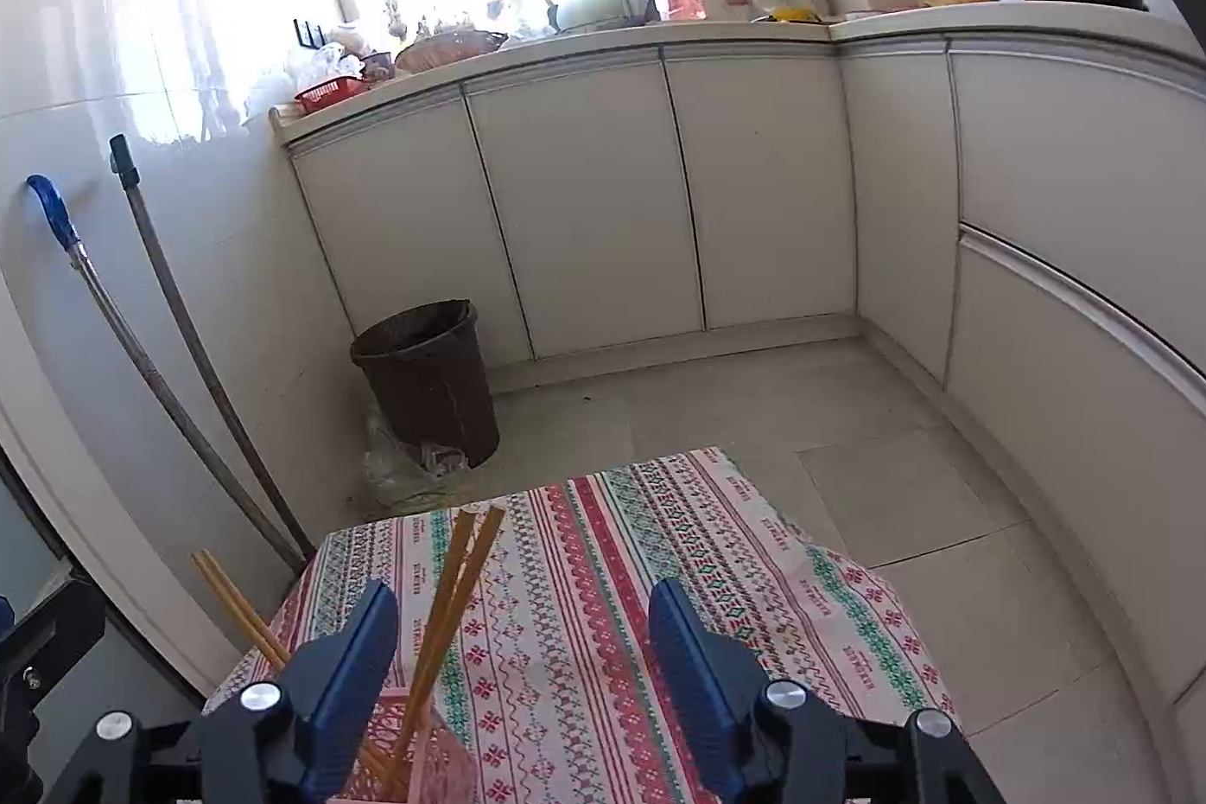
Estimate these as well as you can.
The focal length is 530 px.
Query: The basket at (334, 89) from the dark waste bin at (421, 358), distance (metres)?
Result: roughly 0.697 metres
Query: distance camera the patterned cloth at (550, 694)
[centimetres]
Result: roughly 35.6 centimetres
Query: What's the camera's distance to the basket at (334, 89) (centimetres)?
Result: roughly 92.4 centimetres
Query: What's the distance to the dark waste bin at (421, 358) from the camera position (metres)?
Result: roughly 0.907 metres
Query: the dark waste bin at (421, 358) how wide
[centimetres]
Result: roughly 21.3 centimetres
